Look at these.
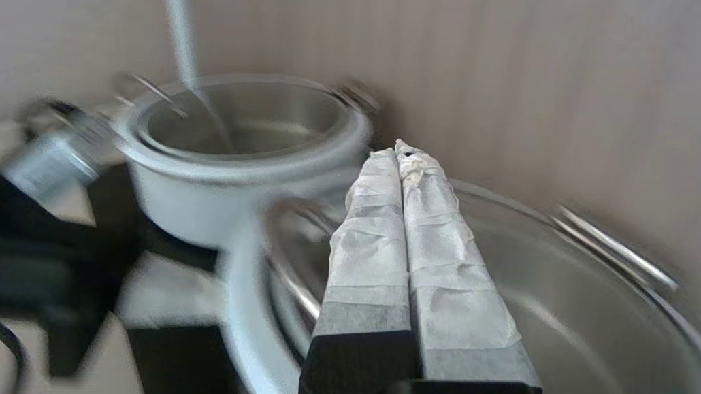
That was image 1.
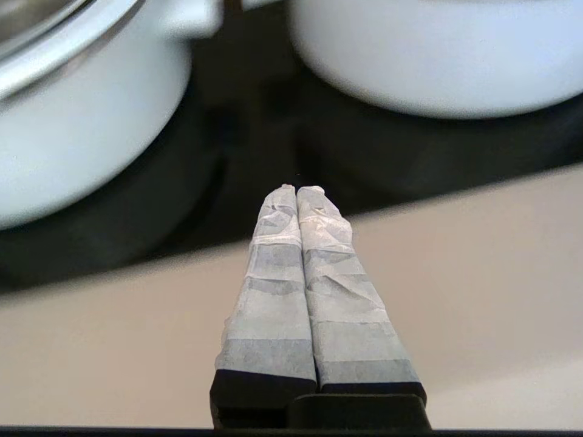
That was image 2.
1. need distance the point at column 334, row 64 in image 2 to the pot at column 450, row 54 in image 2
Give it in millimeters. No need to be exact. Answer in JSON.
{"answer_mm": 99}
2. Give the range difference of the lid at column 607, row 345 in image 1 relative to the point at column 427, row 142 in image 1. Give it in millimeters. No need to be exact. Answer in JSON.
{"answer_mm": -269}
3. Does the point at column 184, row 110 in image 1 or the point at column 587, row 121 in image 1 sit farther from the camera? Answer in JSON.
{"answer": "point at column 184, row 110 in image 1"}
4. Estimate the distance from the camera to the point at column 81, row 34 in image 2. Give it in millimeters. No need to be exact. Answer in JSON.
{"answer_mm": 242}
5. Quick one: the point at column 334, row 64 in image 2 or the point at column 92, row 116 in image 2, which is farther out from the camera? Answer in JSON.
{"answer": "point at column 334, row 64 in image 2"}
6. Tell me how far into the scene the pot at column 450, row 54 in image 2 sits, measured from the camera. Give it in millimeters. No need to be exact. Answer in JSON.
{"answer_mm": 300}
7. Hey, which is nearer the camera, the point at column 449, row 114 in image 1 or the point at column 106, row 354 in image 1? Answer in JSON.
{"answer": "point at column 106, row 354 in image 1"}
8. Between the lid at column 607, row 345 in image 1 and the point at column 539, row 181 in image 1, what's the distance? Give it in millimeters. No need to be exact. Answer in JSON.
{"answer_mm": 193}
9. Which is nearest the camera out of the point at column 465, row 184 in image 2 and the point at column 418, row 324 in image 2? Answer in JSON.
{"answer": "point at column 418, row 324 in image 2"}
